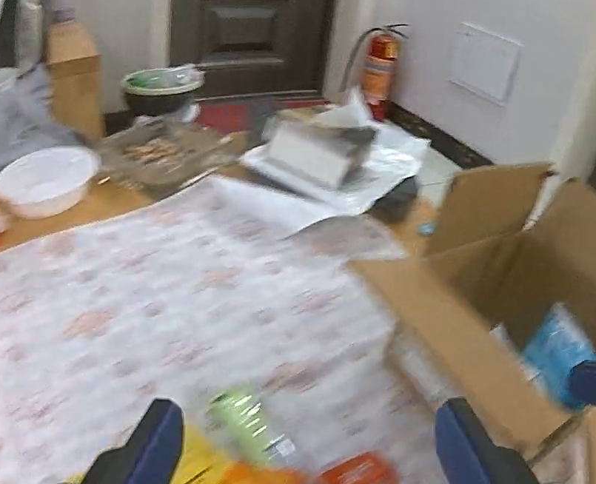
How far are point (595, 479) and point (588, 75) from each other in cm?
154.3

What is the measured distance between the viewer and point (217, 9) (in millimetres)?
1884

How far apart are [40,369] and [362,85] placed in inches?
80.94

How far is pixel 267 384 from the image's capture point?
34.8 cm

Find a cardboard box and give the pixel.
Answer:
(468, 303)

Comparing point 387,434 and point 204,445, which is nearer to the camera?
point 204,445

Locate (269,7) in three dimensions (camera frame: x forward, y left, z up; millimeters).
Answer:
(2006, 142, 1153)

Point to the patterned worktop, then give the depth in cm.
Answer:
(15, 347), 33.7 cm

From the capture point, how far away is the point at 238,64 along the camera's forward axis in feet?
6.93

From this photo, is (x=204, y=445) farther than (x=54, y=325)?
No

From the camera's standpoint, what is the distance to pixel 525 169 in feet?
1.03

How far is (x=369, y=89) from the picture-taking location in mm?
2094

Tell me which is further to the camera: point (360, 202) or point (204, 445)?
point (360, 202)

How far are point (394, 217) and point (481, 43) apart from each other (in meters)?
1.48

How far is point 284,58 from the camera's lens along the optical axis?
222.0cm

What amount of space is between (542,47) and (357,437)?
1.64 metres

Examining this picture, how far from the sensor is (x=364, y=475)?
27.8 cm

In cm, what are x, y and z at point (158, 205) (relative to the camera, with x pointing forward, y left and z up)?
(52.7, 16.7, 4.6)

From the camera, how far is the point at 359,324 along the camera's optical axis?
414mm
